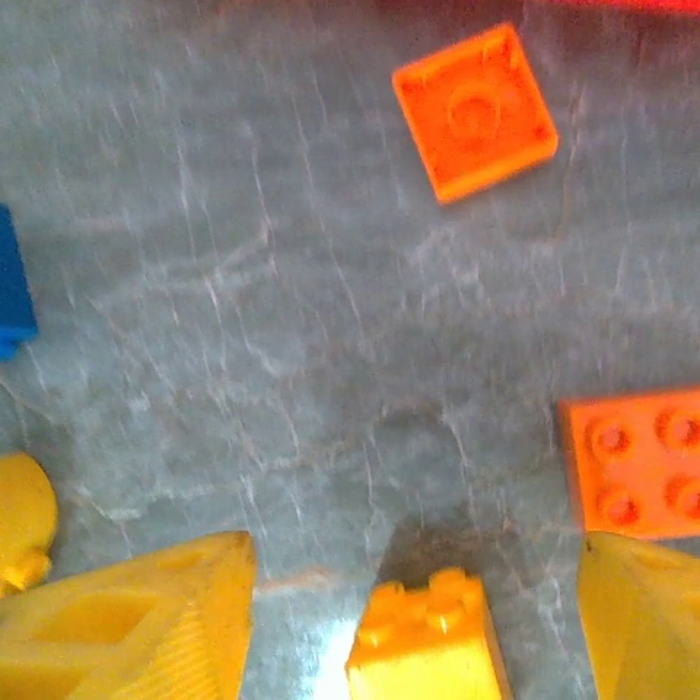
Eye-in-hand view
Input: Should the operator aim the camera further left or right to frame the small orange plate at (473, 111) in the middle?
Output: Right.
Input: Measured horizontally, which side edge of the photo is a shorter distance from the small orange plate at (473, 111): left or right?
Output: Right.
